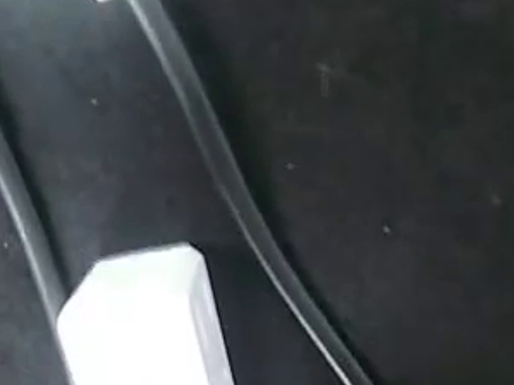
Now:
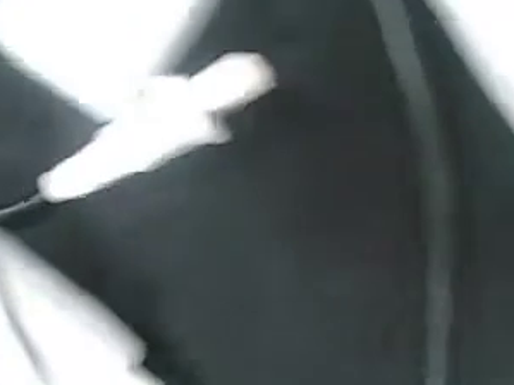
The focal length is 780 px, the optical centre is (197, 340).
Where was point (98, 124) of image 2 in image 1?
out of view
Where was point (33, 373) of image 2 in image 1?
out of view
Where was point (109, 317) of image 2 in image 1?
out of view
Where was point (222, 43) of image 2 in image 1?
out of view
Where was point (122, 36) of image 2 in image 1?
out of view
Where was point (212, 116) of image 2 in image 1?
out of view
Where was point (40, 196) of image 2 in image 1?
out of view
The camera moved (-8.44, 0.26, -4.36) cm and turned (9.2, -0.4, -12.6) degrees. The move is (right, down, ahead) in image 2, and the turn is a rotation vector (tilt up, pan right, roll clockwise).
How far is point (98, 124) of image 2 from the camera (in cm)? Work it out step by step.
Match in image 1: out of view, so can't triangulate
Depth ≈ 18.2 cm
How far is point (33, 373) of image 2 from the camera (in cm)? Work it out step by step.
Match in image 1: out of view, so can't triangulate
Depth ≈ 16.8 cm
